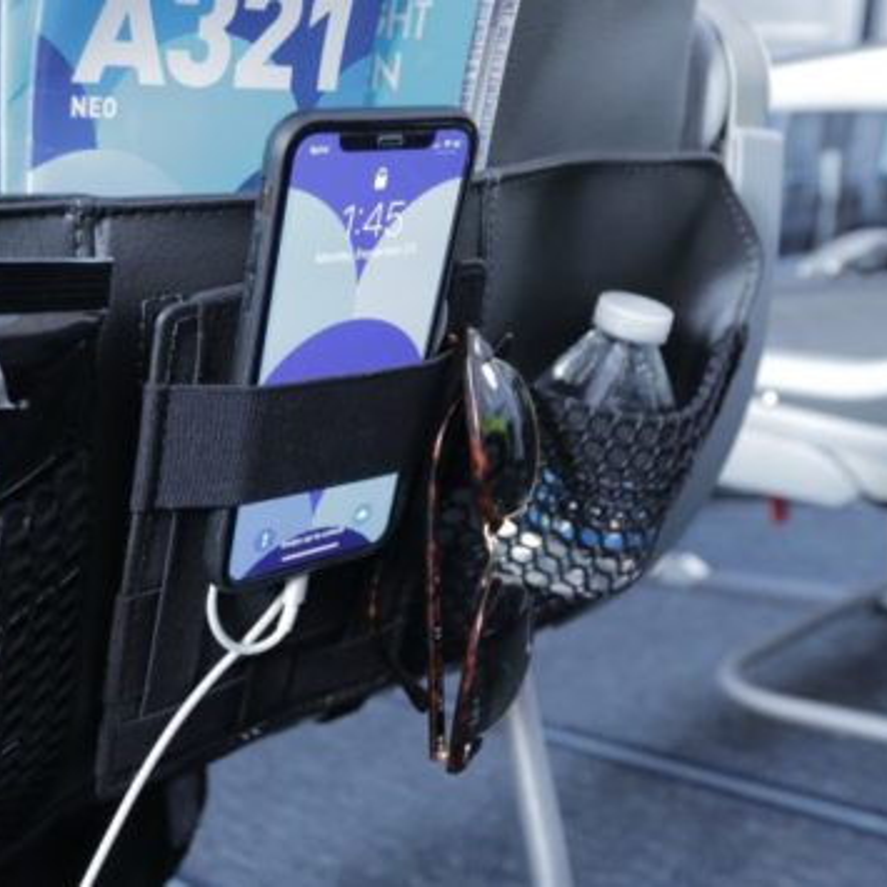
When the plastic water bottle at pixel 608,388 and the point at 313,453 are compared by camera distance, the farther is the plastic water bottle at pixel 608,388.
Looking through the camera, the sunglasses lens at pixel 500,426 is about 64.9 centimeters away.
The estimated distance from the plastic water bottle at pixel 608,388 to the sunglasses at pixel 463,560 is 8.0 centimeters.
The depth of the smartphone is 61.0 centimeters.
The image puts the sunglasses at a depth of 69.5 centimeters.
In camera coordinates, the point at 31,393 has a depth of 54.7 centimeters.
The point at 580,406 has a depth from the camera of 70.0 centimeters.
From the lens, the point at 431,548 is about 67.6 centimeters away.
